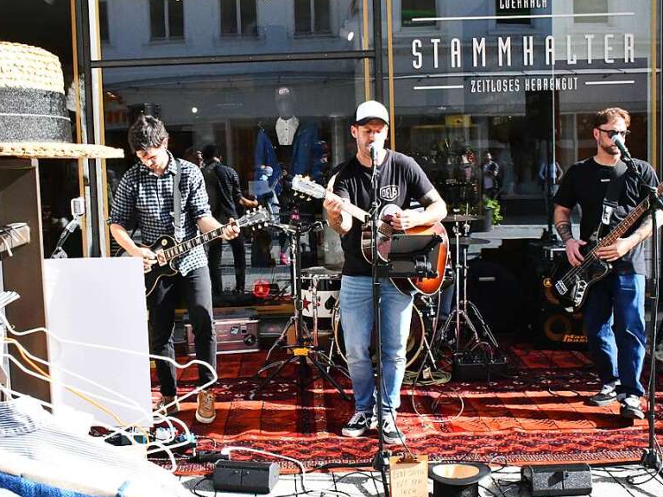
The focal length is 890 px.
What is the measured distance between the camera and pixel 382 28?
7342mm

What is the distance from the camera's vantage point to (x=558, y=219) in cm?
566

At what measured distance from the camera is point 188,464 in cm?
457

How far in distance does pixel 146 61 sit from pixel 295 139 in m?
1.38

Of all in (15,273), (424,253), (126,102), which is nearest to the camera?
(15,273)

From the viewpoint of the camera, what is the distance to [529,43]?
7441 mm

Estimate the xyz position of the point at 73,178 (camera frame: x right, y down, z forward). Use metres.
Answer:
(-2.11, -0.58, 7.23)

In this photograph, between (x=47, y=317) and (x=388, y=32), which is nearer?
(x=47, y=317)

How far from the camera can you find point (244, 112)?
24.2 feet

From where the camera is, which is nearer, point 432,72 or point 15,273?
point 15,273

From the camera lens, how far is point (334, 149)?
7.45 m

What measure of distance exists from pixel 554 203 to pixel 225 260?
2947 millimetres

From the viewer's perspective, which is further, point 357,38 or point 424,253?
point 357,38

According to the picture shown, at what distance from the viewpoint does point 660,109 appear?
24.7 ft

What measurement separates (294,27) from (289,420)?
11.3 feet

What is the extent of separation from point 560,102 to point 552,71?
268 mm

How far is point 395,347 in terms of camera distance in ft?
16.1

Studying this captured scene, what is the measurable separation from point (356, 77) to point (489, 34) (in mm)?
1152

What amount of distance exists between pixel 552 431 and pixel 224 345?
3.02 metres

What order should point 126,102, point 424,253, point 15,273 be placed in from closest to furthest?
point 15,273, point 424,253, point 126,102

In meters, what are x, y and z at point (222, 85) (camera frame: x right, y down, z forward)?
(-0.91, -1.35, 7.35)

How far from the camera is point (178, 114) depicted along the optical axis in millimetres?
7343

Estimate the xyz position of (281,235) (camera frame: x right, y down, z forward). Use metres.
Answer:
(-0.42, -0.11, 7.50)
